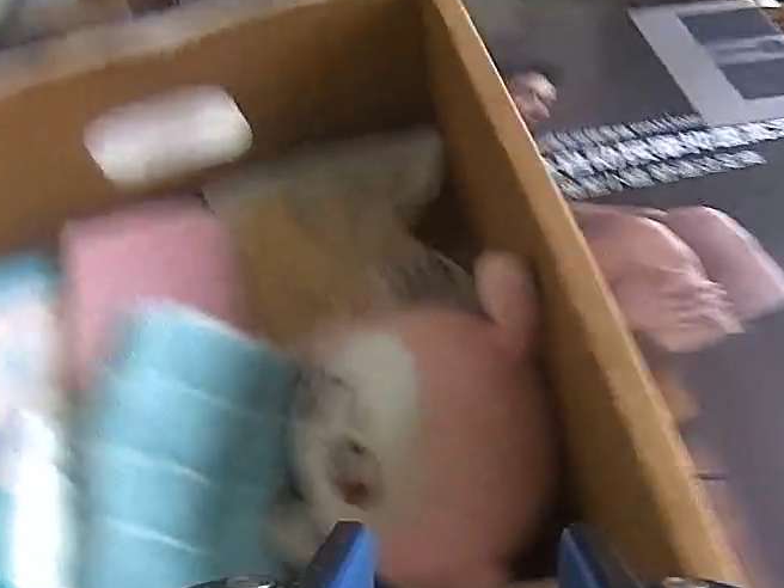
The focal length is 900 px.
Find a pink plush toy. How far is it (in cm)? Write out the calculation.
Pixel: (420, 428)
Edge pixels: (297, 399), (553, 442)
Size in the image = sqrt((553 - 297)**2 + (442 - 399)**2) = 260 px
Physical size ~ 8.2 cm
Distance from the camera = focal length * physical size / size in the image = 900 * 8.2 / 260 = 28.4 cm
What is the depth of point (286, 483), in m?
0.315
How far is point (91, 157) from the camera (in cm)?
41.5
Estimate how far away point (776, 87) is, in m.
0.631
